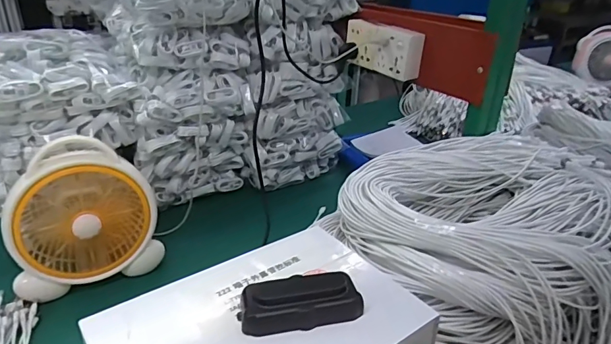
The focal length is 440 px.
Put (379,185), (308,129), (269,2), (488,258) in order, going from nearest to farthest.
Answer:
(488,258)
(379,185)
(269,2)
(308,129)

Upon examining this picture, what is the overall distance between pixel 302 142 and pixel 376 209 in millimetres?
496

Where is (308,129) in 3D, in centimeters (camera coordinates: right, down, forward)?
(0.7, -10.1, 103.1)

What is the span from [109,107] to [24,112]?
13.0 centimetres

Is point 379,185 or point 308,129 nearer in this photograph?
point 379,185

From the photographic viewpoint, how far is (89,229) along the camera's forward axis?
679mm

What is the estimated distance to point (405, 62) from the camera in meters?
0.801

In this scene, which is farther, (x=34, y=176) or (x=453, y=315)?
(x=34, y=176)

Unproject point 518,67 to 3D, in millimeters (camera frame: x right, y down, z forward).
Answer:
(762, -374, 1532)

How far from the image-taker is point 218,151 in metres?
0.962

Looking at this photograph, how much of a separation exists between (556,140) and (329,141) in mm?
492

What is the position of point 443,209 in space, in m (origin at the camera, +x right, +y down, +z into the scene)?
(0.222, 0.060, 0.695)

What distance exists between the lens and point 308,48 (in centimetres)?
93.4

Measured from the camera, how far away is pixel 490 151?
0.698 m

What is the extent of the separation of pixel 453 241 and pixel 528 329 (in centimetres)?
13.3

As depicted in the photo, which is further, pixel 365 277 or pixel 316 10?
pixel 316 10

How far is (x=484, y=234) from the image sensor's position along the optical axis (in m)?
0.506

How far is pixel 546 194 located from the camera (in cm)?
59.9

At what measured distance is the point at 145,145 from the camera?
2.756 feet

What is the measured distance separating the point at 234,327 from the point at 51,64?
0.629 m

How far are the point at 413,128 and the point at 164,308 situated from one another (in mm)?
1103

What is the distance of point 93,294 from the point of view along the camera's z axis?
28.97 inches

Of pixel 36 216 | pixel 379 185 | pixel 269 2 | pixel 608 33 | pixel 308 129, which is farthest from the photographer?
pixel 608 33
